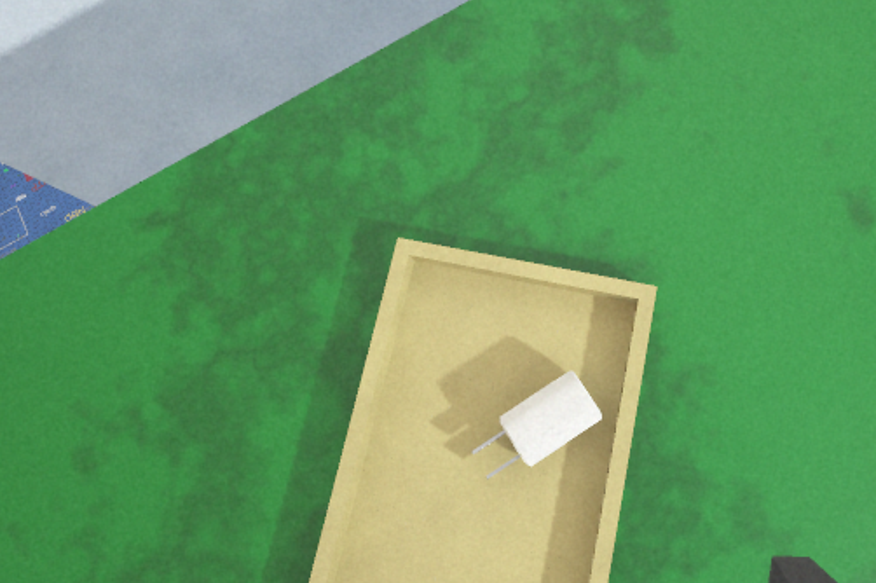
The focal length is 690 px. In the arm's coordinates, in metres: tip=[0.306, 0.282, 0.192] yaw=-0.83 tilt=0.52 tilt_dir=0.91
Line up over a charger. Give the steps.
Charger: at (547, 419)
Going straight down, the gripper lands at: (509, 466)
Error right in the picture ~ 0.020 m
Error up in the picture ~ 0.021 m
Picture right, in the arm's axes = (cos(yaw), sin(yaw)) = (cos(-0.83), sin(-0.83)) = (0.675, -0.738)
Picture up, in the arm's axes = (-sin(yaw), cos(yaw)) = (0.738, 0.675)
Move = error right * picture right + error up * picture up = 0.020 * (0.675, -0.738) + 0.021 * (0.738, 0.675) = (0.029, -0.001) m
Goal = tip + move = (0.306, 0.282) + (0.029, -0.001) = (0.335, 0.281) m
Distance to move = sqrt(0.029**2 + (-0.001)**2) = 0.029 m
Lined up before moving (within 0.02 m)? 0.029 >= 0.02, so no
